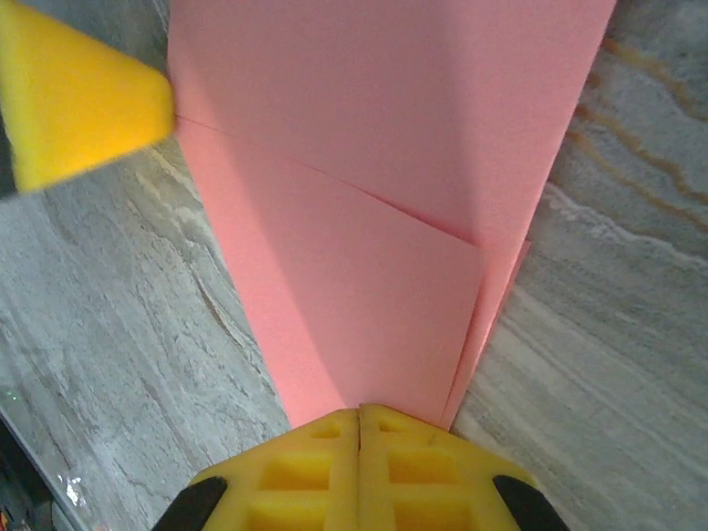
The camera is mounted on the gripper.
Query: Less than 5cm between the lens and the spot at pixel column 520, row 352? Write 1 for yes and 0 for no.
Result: 0
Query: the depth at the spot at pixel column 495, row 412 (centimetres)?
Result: It's 7.7cm away.
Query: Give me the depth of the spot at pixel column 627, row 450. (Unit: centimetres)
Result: Maybe 6.5cm.
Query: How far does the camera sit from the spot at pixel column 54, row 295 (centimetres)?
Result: About 19.0cm from the camera.
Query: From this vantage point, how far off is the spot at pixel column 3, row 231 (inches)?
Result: 8.4in from the camera.
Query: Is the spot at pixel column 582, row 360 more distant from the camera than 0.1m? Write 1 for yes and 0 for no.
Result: 0
